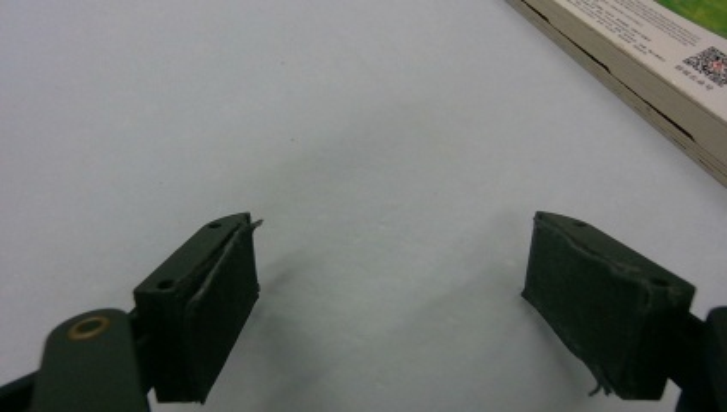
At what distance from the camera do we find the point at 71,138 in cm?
13.9

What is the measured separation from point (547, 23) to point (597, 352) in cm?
13.9

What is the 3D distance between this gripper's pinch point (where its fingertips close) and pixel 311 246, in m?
0.027

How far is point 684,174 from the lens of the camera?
0.410 feet

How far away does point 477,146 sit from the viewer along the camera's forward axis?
0.132 meters

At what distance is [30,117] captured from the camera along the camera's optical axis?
14.4 centimetres

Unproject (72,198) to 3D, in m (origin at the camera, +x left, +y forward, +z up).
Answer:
(0.100, 0.126, 0.003)

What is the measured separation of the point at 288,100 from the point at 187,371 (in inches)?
4.22

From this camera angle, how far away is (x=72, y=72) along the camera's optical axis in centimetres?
15.5

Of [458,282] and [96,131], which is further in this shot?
[96,131]

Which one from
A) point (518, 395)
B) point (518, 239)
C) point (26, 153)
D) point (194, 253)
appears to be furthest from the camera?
point (26, 153)

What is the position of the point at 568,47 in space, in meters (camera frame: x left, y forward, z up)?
(-0.084, 0.151, 0.065)

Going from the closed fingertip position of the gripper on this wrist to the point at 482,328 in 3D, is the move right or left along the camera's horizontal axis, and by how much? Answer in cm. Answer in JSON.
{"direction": "right", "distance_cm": 2.4}

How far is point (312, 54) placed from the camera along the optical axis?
0.156 meters

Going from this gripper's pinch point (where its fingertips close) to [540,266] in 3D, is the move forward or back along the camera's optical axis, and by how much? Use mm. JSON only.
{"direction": "back", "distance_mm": 28}

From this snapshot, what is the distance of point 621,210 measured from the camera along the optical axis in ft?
0.390

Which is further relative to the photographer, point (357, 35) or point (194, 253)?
point (357, 35)

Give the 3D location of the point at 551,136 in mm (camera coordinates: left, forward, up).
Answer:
(-67, 133, 25)

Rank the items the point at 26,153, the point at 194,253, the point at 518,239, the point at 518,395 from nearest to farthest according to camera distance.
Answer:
the point at 194,253, the point at 518,395, the point at 518,239, the point at 26,153

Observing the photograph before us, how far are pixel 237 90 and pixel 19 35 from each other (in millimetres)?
109

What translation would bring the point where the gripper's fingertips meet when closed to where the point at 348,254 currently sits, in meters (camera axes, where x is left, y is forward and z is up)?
(0.014, 0.001, -0.007)

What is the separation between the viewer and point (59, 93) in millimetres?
150

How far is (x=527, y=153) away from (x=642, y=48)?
0.186 ft

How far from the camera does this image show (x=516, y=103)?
141 mm

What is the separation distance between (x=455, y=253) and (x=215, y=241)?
0.229 ft

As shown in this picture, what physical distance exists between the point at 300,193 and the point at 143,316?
7.0cm

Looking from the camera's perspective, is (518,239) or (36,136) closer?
(518,239)
